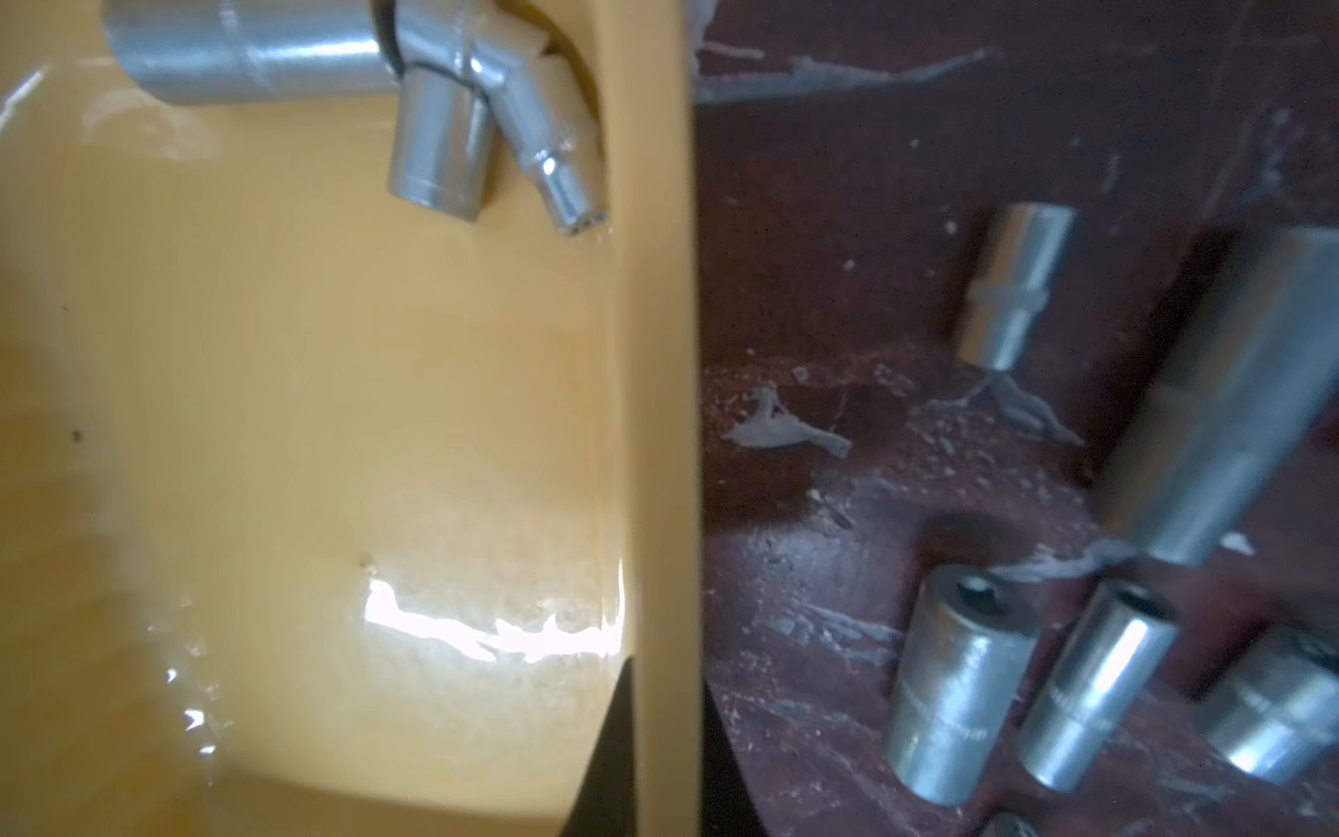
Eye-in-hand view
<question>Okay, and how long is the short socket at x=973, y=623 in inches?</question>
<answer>2.0</answer>
